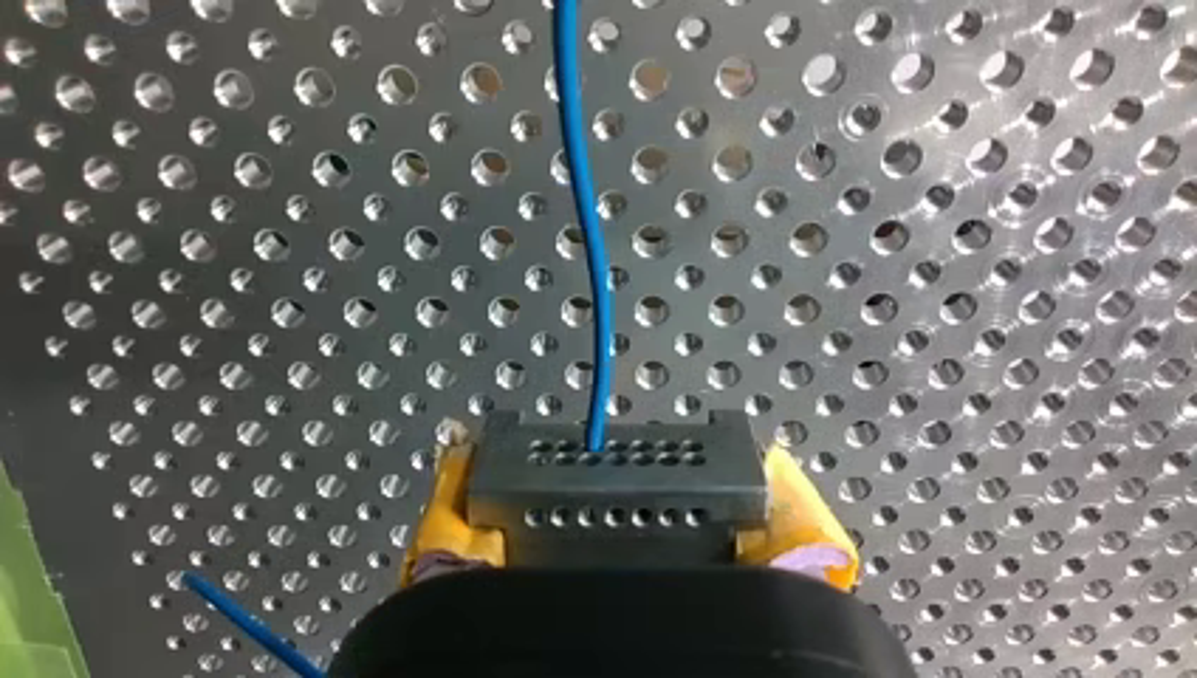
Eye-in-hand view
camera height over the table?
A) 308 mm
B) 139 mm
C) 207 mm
C
